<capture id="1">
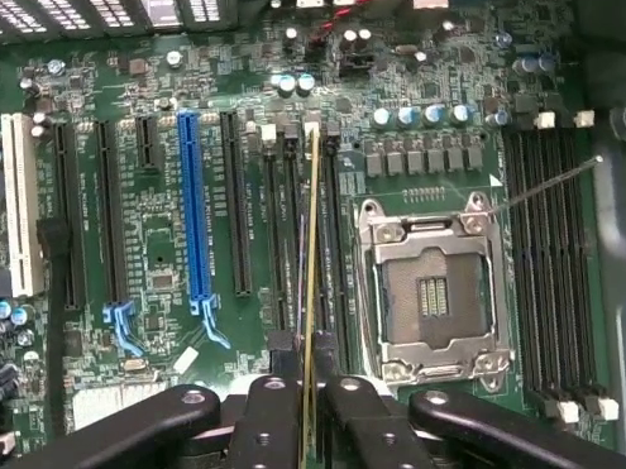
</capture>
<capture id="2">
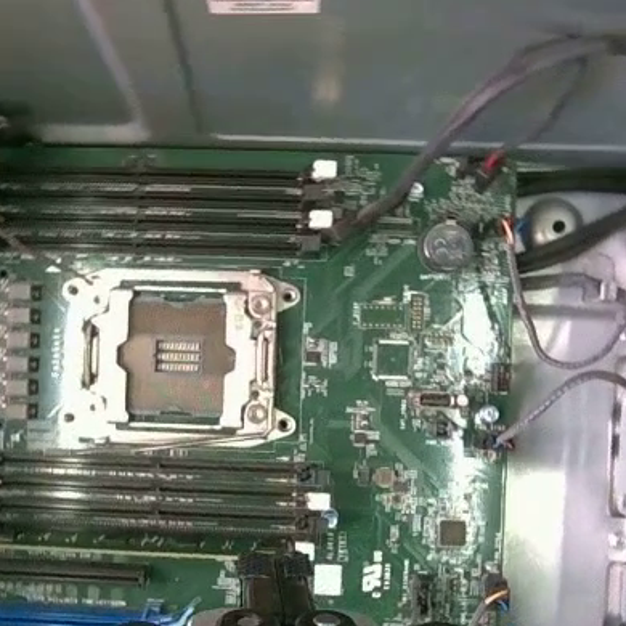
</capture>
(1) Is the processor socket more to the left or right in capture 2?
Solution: left
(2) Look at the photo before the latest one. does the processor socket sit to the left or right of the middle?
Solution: right
